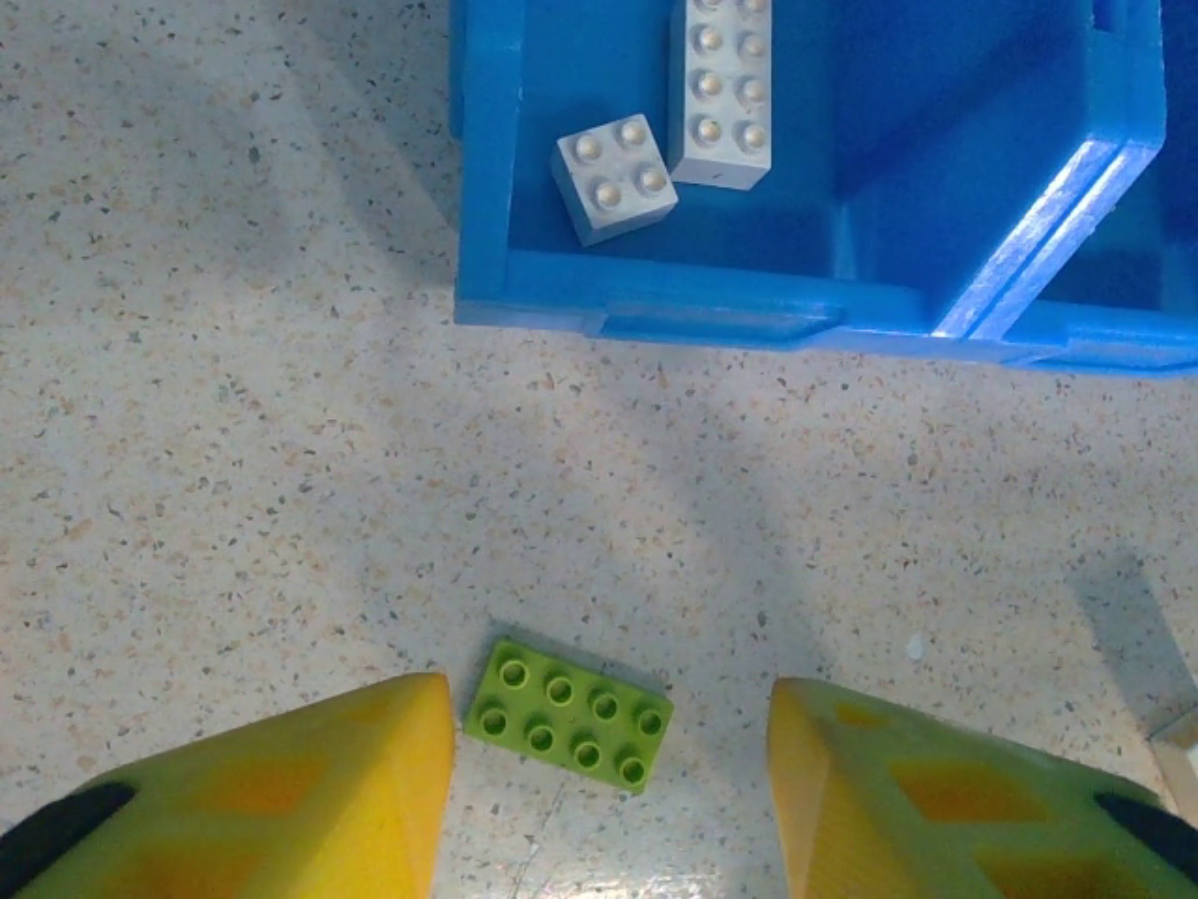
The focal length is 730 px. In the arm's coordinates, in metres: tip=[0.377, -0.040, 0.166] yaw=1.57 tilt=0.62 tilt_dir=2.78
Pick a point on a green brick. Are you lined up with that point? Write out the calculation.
Green brick: at (575, 720)
Spot straight below the gripper: (500, 596)
Gap right in the picture ≈ 0.024 m
Gap up in the picture ≈ -0.039 m
Picture right, in the arm's axes = (cos(yaw), sin(yaw)) = (cos(1.57), sin(1.57)) = (0.001, 1.000)
Picture up, in the arm's axes = (-sin(yaw), cos(yaw)) = (-1.000, 0.001)
Move = gap right × picture right + gap up × picture up = 0.024 × (0.001, 1.000) + (-0.039) × (-1.000, 0.001) = (0.039, 0.024) m
Target = tip + move = (0.377, -0.040) + (0.039, 0.024) = (0.416, -0.016) m
Distance to move = √(0.039² + 0.024²) = 0.046 m
Lined up (within 0.02 m)? 0.046 ≥ 0.02, so no
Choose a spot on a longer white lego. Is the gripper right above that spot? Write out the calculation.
Longer white lego: at (721, 38)
Spot straight below the gripper: (500, 596)
Gap right in the picture ≈ 0.068 m
Gap up in the picture ≈ 0.186 m
Picture right, in the arm's axes = (cos(yaw), sin(yaw)) = (cos(1.57), sin(1.57)) = (0.001, 1.000)
Picture up, in the arm's axes = (-sin(yaw), cos(yaw)) = (-1.000, 0.001)
Move = gap right × picture right + gap up × picture up = 0.068 × (0.001, 1.000) + 0.186 × (-1.000, 0.001) = (-0.186, 0.068) m
Target = tip + move = (0.377, -0.040) + (-0.186, 0.068) = (0.191, 0.028) m
Distance to move = √((-0.186)² + 0.068²) = 0.198 m
Lined up (within 0.02 m)? 0.198 ≥ 0.02, so no
